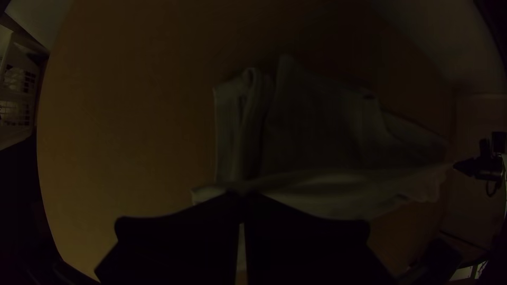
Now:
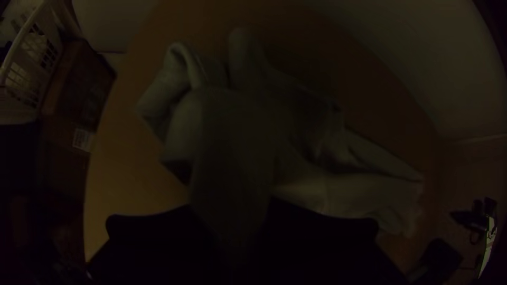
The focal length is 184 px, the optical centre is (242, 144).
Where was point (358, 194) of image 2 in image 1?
[226, 173]
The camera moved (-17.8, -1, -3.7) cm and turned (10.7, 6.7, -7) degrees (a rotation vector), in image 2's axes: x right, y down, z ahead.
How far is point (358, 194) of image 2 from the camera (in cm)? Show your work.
Same point in image 1: (226, 173)
Lens distortion: too large to triangulate
Estimated depth ≈ 18.4 cm
